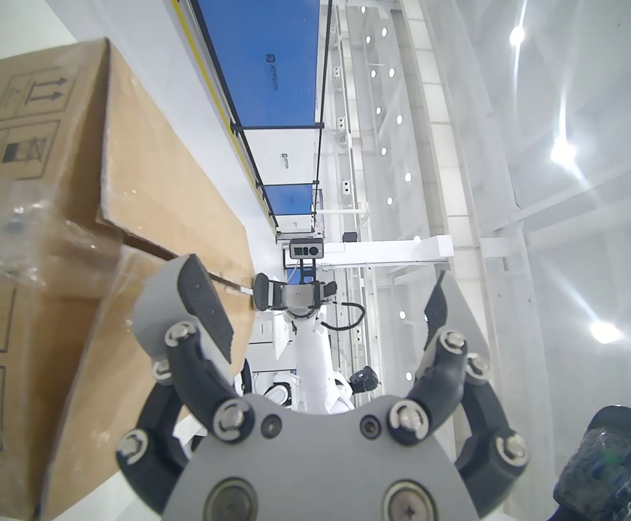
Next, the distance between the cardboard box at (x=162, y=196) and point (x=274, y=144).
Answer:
353.7 centimetres
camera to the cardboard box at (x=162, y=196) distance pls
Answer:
14.5 centimetres
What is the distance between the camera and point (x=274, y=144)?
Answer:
325.8 centimetres
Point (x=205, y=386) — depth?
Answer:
6.8 centimetres
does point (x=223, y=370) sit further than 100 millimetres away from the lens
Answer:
no
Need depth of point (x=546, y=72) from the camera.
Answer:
363.9 centimetres
